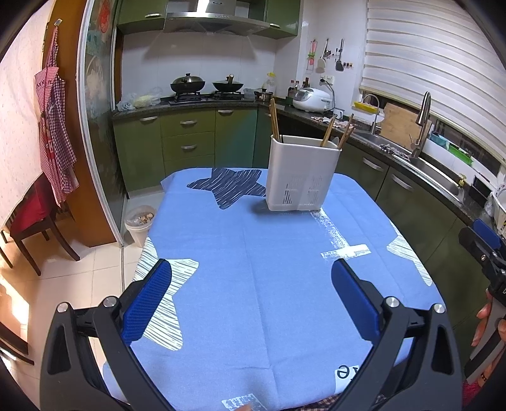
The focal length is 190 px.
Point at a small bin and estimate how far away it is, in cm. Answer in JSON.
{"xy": [301, 167], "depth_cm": 37.0}
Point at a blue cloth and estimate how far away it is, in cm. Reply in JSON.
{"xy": [262, 330], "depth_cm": 22.1}
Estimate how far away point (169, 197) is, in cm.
44.6
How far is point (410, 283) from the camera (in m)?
0.273
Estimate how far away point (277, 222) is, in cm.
40.5
